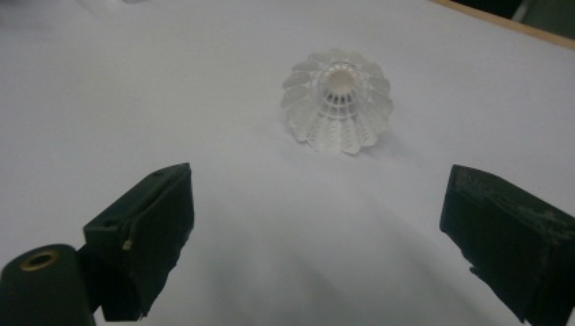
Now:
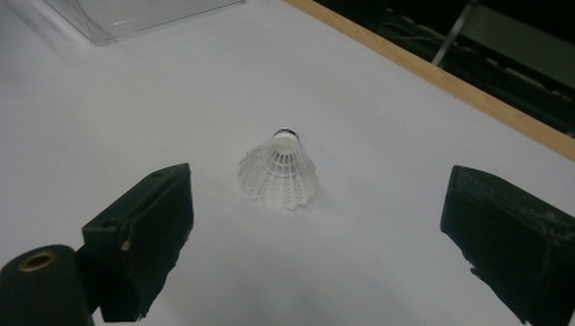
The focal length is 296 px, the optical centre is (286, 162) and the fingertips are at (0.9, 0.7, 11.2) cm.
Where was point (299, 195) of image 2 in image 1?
[363, 136]
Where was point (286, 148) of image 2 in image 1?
[342, 86]
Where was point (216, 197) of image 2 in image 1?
[253, 139]
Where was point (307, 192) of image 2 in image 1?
[374, 129]
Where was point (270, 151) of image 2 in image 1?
[322, 87]
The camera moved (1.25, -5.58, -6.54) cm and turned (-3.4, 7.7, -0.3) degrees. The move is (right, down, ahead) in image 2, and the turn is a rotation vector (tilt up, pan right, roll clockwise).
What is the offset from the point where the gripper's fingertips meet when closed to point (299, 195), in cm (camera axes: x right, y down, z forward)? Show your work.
Same point in image 1: (363, 136)
Lens distortion: small
Without the rotation = (363, 136) rotated by (3.4, -7.7, 0.3) degrees = (322, 119)
Shift in y = 119 - 195 = -76 px
Pixels from centre = 119 - 162 = -43 px
Depth = (focal length * move down - pixels from centre * move ahead) / shift = (296 * (-5.58) - (-43) * (-6.54)) / (-76) = (-1651.68 - 281.22) / (-76) = -1932.9 / (-76) = 25.4 cm
Right of the camera = (x - centre x) * depth / focal length = (299 - 286) * 25.4 / 296 = 1.1 cm
Down from the camera = (y - centre y) * depth / focal length = (195 - 162) * 25.4 / 296 = 2.8 cm
Offset = (right, down, depth) - fingertips = (1.1, 2.8, 25.4) - (0.9, 0.7, 11.2) = (0.2, 2.1, 14.2) cm
Is that point where the fingertips would close? no
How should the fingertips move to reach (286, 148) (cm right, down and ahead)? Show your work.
Same point in image 1: (342, 86)
Lens distortion: small
Without the rotation = (342, 86) rotated by (3.4, -7.7, 0.3) degrees = (303, 69)
Shift in y = 69 - 148 = -79 px
Pixels from centre = 69 - 162 = -93 px
Depth = (focal length * move down - pixels from centre * move ahead) / shift = (296 * (-5.58) - (-93) * (-6.54)) / (-79) = (-1651.68 - 608.22) / (-79) = -2259.9 / (-79) = 28.6 cm
Right of the camera = (x - centre x) * depth / focal length = (286 - 286) * 28.6 / 296 = 0.0 cm
Down from the camera = (y - centre y) * depth / focal length = (148 - 162) * 28.6 / 296 = -1.4 cm
Offset = (right, down, depth) - fingertips = (0.0, -1.4, 28.6) - (0.9, 0.7, 11.2) = (-0.9, -2.1, 17.4) cm
Is that point where the fingertips would close? no
